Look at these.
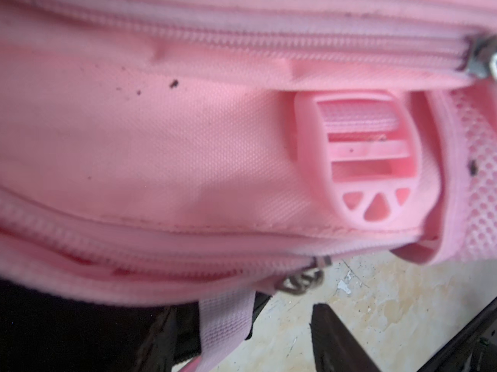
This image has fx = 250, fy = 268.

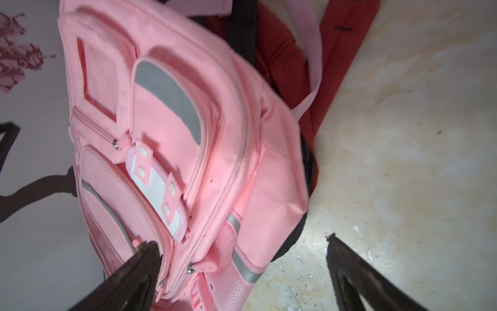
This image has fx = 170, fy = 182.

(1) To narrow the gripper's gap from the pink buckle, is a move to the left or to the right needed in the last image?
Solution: Left
